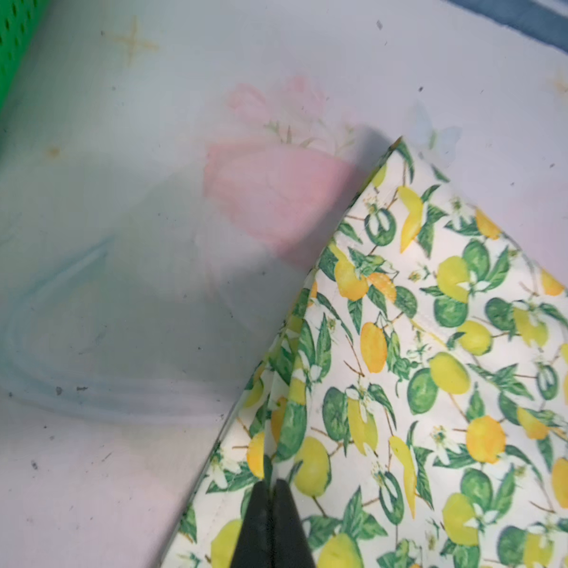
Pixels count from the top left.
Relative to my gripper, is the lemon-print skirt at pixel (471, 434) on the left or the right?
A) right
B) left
A
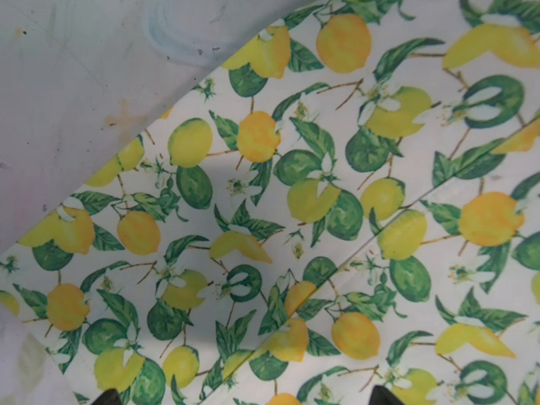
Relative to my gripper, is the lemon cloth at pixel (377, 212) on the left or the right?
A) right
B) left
A
